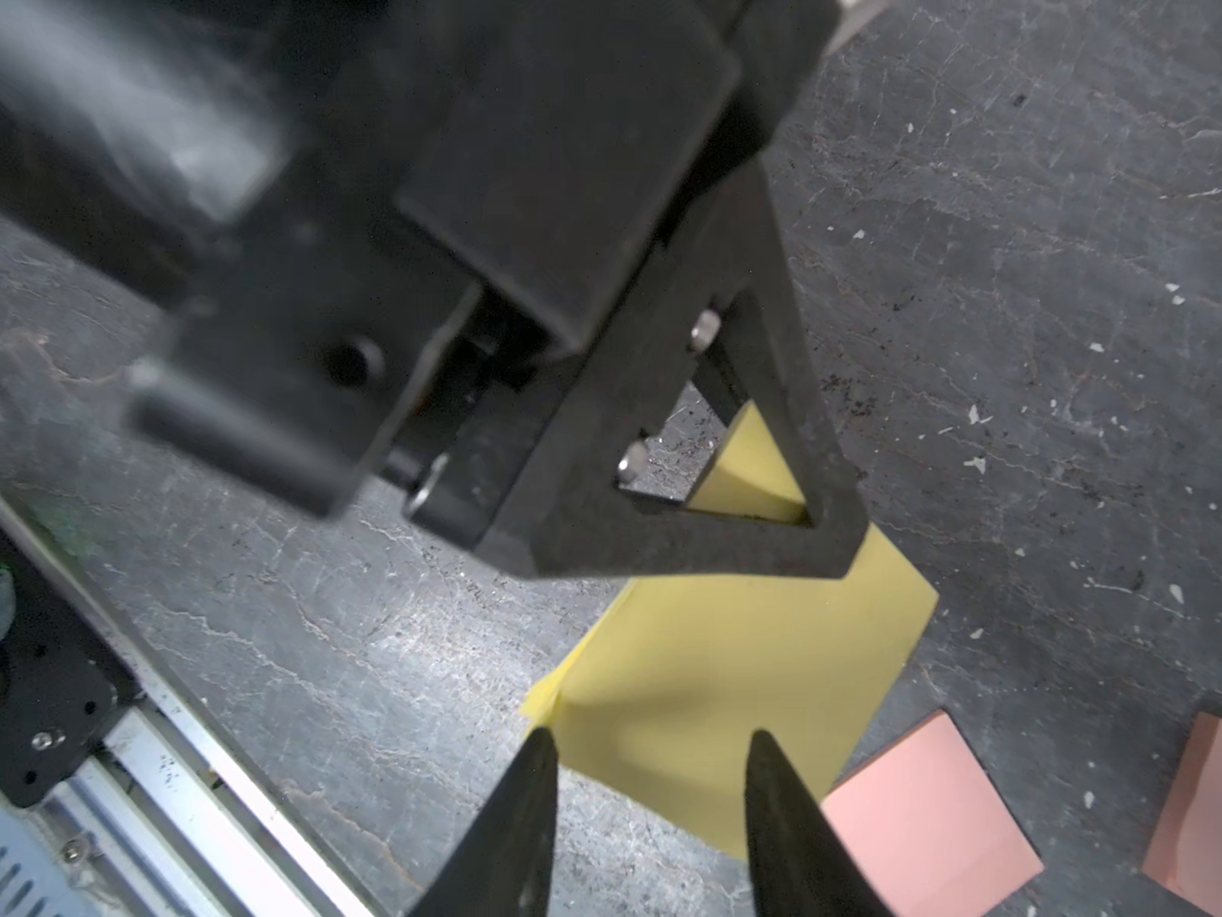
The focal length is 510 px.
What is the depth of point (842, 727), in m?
0.123
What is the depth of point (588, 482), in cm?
6.8
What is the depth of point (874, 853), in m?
0.246
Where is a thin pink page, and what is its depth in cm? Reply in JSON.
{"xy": [925, 826], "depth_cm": 24.7}
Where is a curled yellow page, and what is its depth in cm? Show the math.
Position in the image: (706, 660)
Edges: (629, 795), (875, 528)
Span in the image = sqrt((875 - 629)^2 + (795 - 528)^2) = 363 px
Real span: about 7.5 cm
Distance from the camera = focal length * real span / span in the image = 510 * 7.5 / 363 = 10.5 cm
